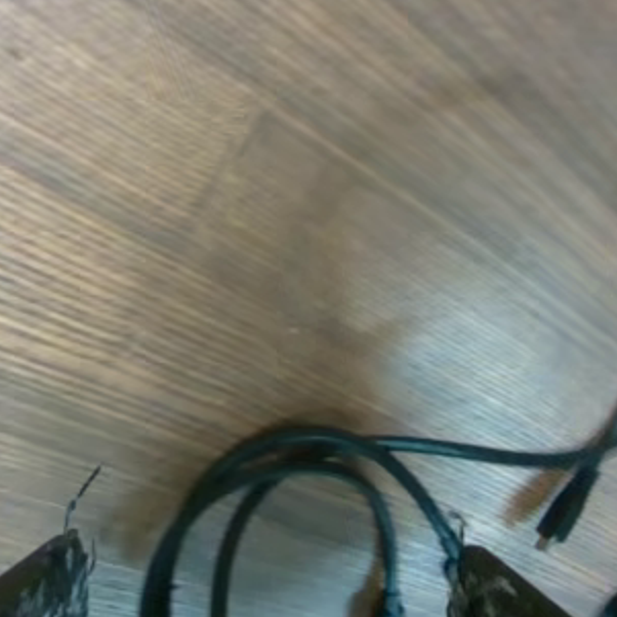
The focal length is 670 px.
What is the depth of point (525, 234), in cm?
25.1
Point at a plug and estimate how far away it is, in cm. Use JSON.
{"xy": [566, 509], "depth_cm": 30.4}
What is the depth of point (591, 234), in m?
0.266
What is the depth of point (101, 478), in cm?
20.6
